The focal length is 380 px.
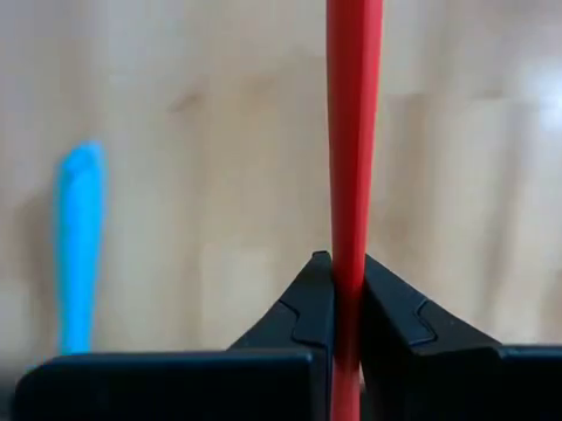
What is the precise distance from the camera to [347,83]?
6.7cm

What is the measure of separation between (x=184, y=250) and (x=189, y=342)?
5.9 cm

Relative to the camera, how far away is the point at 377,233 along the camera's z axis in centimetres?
24.3

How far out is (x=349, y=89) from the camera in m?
0.07

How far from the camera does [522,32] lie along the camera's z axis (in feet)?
0.74

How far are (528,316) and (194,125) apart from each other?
29.0 centimetres

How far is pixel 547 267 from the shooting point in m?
0.28

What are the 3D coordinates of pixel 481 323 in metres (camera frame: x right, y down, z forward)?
(0.155, 0.087, 0.282)

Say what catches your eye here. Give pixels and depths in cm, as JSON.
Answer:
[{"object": "slim red utensil", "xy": [353, 130], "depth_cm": 7.0}]

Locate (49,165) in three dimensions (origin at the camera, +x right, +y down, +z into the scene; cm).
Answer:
(-11.4, -2.2, 19.7)

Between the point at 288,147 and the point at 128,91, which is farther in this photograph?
the point at 288,147

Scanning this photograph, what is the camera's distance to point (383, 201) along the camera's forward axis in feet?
0.78

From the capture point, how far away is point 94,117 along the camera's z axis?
0.640ft

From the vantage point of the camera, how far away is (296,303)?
0.07 metres

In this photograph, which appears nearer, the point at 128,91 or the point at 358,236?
the point at 358,236

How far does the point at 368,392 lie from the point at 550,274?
27.9 cm

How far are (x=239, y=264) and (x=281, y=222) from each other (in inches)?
1.40

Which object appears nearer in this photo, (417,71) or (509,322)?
(417,71)
